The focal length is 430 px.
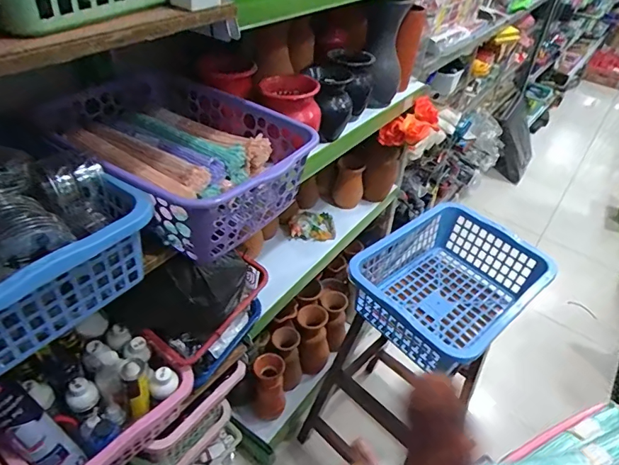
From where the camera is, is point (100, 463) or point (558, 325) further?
point (558, 325)

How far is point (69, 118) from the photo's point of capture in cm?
75.0

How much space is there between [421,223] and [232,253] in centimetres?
47.5

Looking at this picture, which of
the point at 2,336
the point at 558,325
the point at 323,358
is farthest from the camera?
the point at 558,325

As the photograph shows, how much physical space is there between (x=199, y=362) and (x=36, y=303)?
1.696 ft

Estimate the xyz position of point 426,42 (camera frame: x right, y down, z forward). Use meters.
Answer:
(0.367, -0.593, 1.356)

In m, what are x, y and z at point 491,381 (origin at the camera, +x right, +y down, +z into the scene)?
(0.943, 0.771, 2.242)

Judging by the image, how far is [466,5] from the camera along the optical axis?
167.3cm

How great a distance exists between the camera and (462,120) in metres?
2.283

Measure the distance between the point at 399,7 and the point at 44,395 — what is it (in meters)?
1.152

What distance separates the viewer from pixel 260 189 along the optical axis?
702mm

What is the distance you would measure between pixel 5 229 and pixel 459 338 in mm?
884

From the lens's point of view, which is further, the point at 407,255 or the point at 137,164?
the point at 407,255

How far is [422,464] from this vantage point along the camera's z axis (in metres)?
0.396

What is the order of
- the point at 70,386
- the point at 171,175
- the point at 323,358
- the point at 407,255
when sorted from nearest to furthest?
the point at 171,175
the point at 70,386
the point at 407,255
the point at 323,358

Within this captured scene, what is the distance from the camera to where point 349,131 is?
1.122 meters

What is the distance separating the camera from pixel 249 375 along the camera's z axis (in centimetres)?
137.8

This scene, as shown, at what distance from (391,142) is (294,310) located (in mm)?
637

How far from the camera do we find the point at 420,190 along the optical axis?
196.9 cm

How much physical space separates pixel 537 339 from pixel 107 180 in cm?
217.7

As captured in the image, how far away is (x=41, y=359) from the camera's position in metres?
0.821

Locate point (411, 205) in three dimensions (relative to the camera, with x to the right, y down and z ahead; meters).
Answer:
(0.471, -0.126, 2.008)

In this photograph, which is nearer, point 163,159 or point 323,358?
point 163,159
